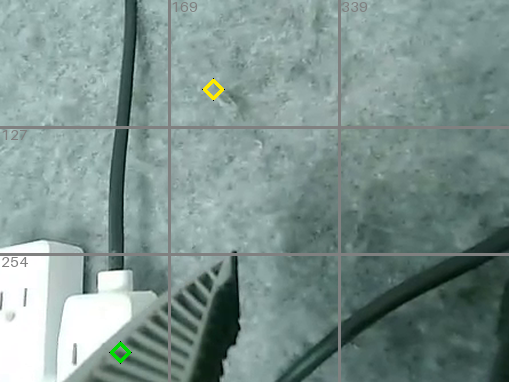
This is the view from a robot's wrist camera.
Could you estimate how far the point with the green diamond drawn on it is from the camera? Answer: Relative to the camera, the point with the green diamond drawn on it sits at a depth of 4 in.
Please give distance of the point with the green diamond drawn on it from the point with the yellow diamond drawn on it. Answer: The straight-line distance between the point with the green diamond drawn on it and the point with the yellow diamond drawn on it is 4 in.
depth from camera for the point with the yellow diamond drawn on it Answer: The photo places the point with the yellow diamond drawn on it at a depth of 7 in.
